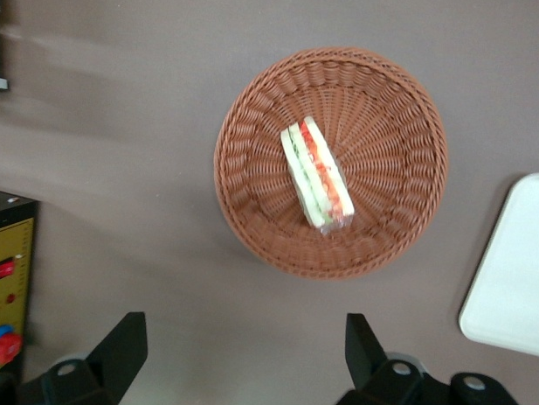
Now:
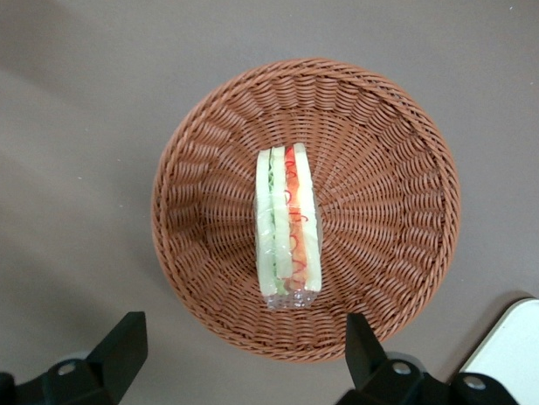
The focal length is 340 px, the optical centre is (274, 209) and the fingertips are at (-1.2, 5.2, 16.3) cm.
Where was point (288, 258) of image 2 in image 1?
[325, 198]
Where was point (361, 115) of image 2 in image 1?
[346, 79]
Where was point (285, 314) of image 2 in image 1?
[336, 246]
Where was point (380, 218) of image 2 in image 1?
[385, 152]
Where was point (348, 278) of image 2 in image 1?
[376, 205]
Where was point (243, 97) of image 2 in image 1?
[257, 97]
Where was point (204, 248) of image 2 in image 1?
[262, 216]
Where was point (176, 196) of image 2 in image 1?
[232, 184]
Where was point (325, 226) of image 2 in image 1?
[346, 171]
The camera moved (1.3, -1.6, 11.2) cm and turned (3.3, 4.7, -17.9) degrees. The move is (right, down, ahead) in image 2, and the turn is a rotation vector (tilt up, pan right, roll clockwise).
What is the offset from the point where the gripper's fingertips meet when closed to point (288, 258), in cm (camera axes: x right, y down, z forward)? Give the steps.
Match in image 1: (325, 198)
Lens distortion: small
Corrected for the turn = (325, 198) rotated by (-3.3, -4.7, 17.9) degrees = (295, 229)
Disparity in y = 229 − 258 = -29 px
Pixels from centre = 229 − 209 = 20 px
Depth = (focal length × move down − pixels from centre × move ahead) ÷ disparity = (340 × (-1.6) − 20 × 11.2) ÷ (-29) = (-544 − 224) ÷ (-29) = -768 ÷ (-29) = 26.5 cm
Right of the camera = (x − centre x) × depth ÷ focal length = (288 − 274) × 26.5 ÷ 340 = 1.1 cm
Down from the camera = (y − centre y) × depth ÷ focal length = (258 − 209) × 26.5 ÷ 340 = 3.8 cm
From the fingertips = (right, down, depth) − fingertips = (1.1, 3.8, 26.5) − (-1.2, 5.2, 16.3) = (2.3, -1.4, 10.2) cm
Between the fingers? no
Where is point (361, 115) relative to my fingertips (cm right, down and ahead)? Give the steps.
Match in image 1: (346, 79)
Lens distortion: small
Corrected for the turn = (346, 79) rotated by (-3.3, -4.7, 17.9) degrees = (349, 126)
Disparity in x = 349 − 361 = -12 px
Pixels from centre = 349 − 274 = 75 px
Depth = (focal length × move right − pixels from centre × move ahead) ÷ disparity = (340 × 1.3 − 75 × 11.2) ÷ (-12) = (442 − 840) ÷ (-12) = -398 ÷ (-12) = 33.2 cm
Right of the camera = (x − centre x) × depth ÷ focal length = (361 − 274) × 33.2 ÷ 340 = 8.5 cm
Down from the camera = (y − centre y) × depth ÷ focal length = (115 − 209) × 33.2 ÷ 340 = -9.2 cm
From the fingertips = (right, down, depth) − fingertips = (8.5, -9.2, 33.2) − (-1.2, 5.2, 16.3) = (9.7, -14.4, 16.9) cm
Between the fingers? no
